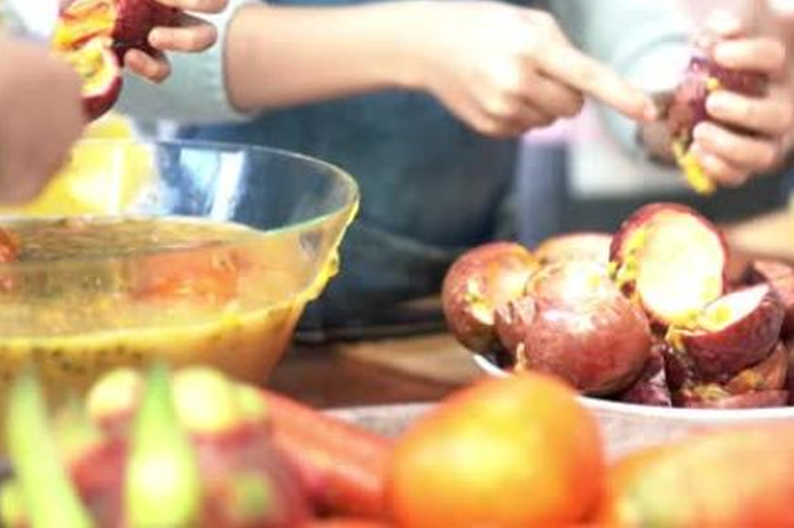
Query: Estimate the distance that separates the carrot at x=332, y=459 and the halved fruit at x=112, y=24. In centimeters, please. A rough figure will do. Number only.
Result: 34
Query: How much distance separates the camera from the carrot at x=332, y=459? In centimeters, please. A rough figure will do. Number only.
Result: 105
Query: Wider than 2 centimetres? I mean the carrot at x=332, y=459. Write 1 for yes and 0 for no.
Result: 1
